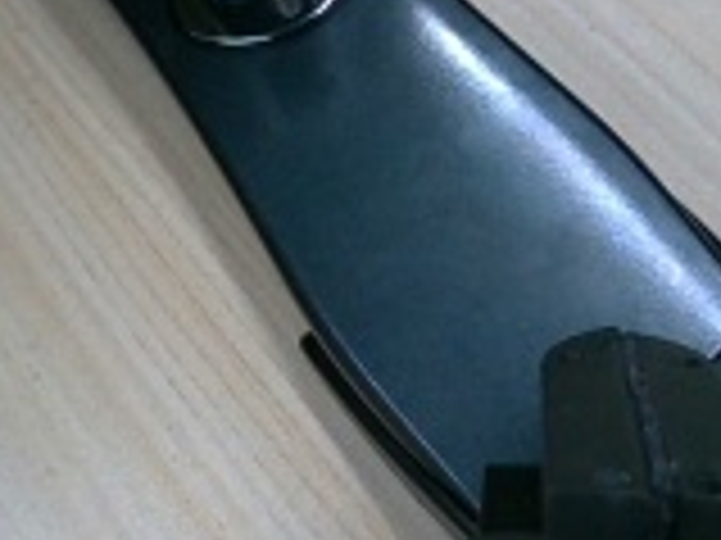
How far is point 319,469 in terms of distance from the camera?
0.132 metres

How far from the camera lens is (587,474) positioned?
76 millimetres

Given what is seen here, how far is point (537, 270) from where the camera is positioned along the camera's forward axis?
0.409 feet

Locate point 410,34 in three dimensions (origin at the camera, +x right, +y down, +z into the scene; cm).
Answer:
(0.8, -3.3, 14.3)

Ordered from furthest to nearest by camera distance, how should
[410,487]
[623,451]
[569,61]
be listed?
[569,61], [410,487], [623,451]

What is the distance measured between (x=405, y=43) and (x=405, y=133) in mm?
15

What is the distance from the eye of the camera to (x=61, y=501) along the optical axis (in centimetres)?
13.7

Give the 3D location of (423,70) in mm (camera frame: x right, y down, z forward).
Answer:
(9, -27, 140)

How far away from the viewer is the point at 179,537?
0.433 feet

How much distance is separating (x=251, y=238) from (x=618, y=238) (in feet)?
0.179

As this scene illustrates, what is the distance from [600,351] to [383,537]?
4.5 cm

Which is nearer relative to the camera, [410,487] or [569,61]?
[410,487]

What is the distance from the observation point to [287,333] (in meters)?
0.141

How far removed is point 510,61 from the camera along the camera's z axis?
0.455 feet

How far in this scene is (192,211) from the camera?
0.503 ft

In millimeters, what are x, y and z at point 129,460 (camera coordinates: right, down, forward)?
(-30, 26, 138)

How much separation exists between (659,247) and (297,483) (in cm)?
5.6

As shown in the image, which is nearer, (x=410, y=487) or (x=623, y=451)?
(x=623, y=451)

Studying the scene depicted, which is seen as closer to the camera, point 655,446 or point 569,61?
point 655,446

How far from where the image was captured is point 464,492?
0.094 m

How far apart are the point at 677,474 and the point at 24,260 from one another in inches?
4.33

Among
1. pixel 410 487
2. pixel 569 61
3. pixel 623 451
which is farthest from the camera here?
pixel 569 61
